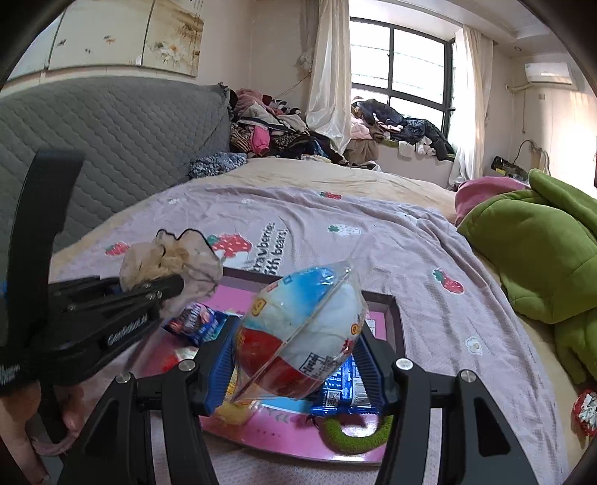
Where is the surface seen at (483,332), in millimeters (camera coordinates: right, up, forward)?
(300, -115, 264)

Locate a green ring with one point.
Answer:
(355, 441)

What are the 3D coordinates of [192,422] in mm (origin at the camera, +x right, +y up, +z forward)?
(-28, -44, 46)

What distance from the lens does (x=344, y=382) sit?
180mm

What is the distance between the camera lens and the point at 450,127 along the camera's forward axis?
2.228 metres

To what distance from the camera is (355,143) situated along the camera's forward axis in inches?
82.48

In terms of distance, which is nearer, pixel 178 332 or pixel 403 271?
pixel 178 332

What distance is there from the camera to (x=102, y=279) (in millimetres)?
137

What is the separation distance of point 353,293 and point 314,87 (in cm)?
239.4

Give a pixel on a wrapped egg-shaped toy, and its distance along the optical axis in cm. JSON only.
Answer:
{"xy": [302, 332], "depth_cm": 7.3}

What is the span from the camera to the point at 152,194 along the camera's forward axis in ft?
2.626

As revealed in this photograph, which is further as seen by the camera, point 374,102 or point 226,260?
point 374,102

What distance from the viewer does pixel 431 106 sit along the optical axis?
7.227ft

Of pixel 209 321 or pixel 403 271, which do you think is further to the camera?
pixel 403 271

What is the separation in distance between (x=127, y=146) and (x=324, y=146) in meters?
1.618

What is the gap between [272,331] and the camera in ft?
0.253

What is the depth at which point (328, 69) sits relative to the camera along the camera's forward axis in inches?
64.56

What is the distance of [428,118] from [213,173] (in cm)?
299.9

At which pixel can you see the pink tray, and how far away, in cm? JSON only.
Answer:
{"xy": [392, 310], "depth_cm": 29.2}

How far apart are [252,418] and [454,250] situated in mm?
521
